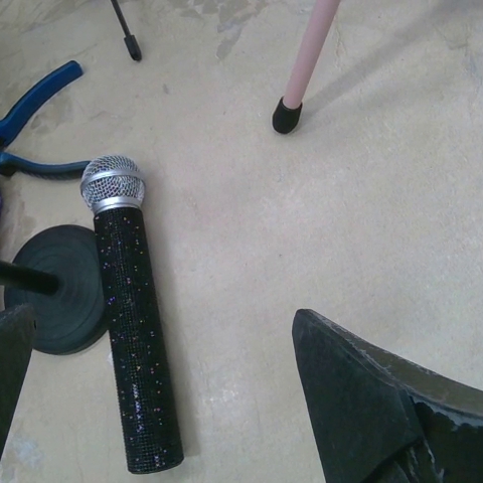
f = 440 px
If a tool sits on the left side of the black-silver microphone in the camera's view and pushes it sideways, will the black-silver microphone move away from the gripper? No.
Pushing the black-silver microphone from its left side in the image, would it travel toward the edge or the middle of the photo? The middle.
